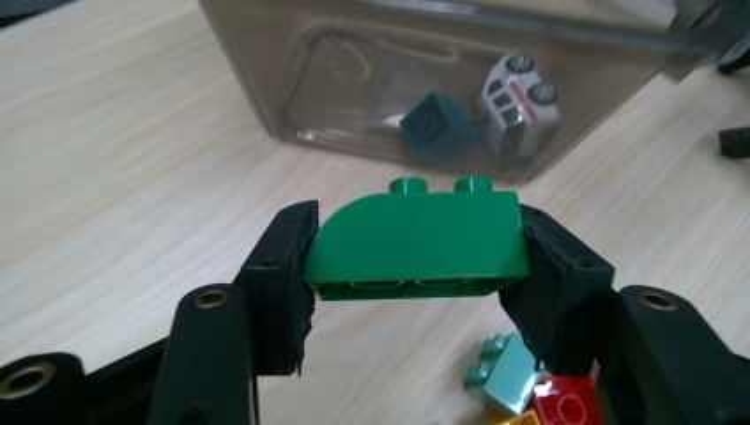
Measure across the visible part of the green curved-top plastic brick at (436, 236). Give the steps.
Actual span ≈ 4.4 cm
Opposite edges: (312, 241), (525, 234)
Span in pixels = sqrt((525 - 312)^2 + (241 - 234)^2) = 213 px
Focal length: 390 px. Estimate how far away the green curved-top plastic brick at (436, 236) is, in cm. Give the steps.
Depth = focal length * actual span / span in pixels = 390 * 4.4 / 213 = 8.1 cm
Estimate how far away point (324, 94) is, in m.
0.201
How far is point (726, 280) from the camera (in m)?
0.230
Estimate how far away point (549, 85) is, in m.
0.164
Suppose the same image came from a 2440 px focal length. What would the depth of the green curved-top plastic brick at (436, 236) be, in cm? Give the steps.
Depth = focal length * actual span / span in pixels = 2440 * 4.4 / 213 = 50.4 cm
